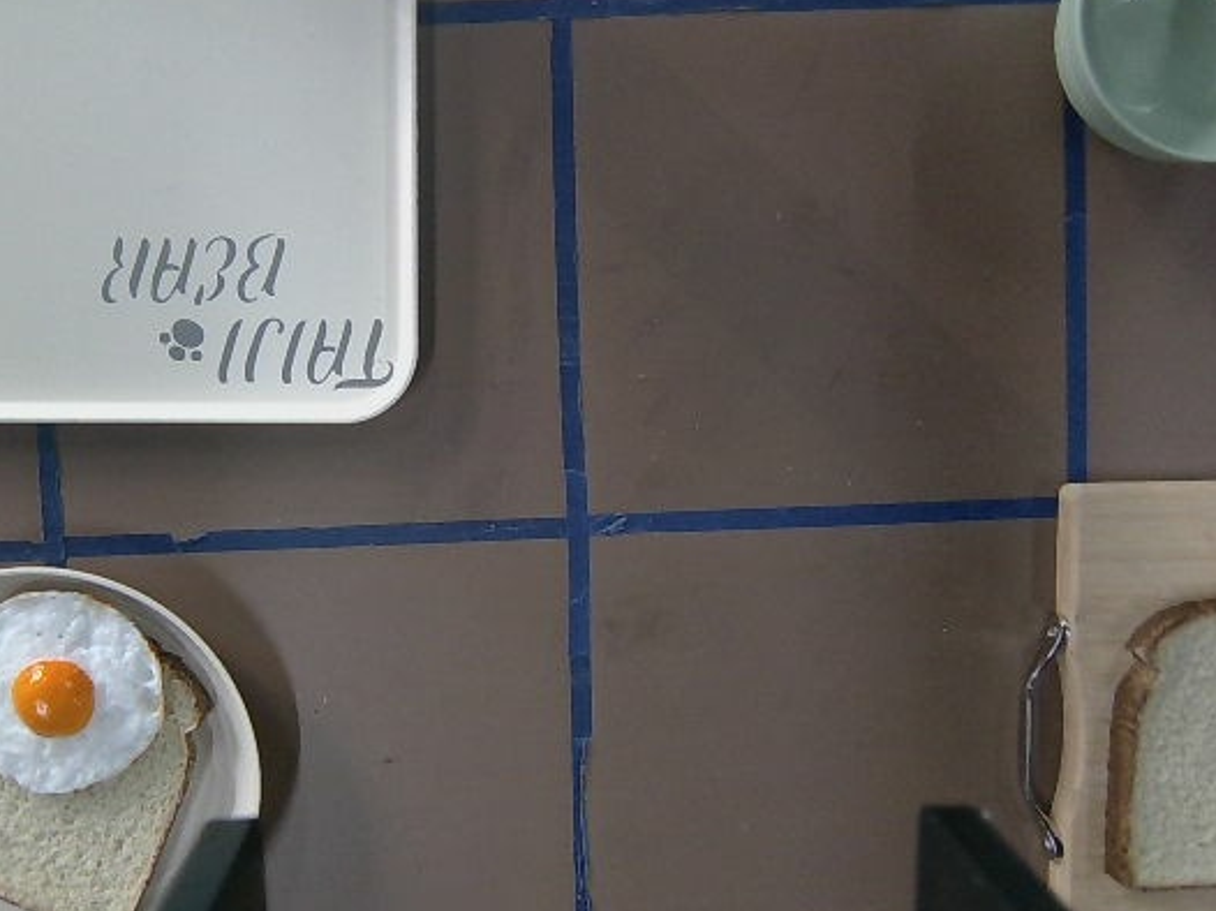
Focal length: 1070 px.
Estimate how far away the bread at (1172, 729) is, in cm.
48.9
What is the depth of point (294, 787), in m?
0.508
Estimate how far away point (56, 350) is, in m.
0.492
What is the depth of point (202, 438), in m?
0.496
